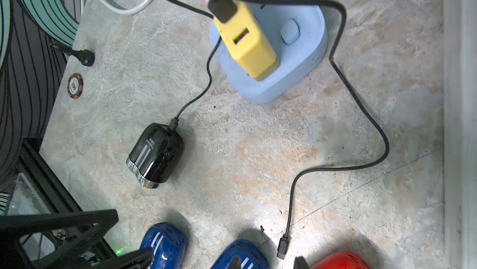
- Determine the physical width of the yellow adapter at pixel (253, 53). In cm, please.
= 2.6
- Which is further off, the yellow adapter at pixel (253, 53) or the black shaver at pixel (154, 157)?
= black shaver
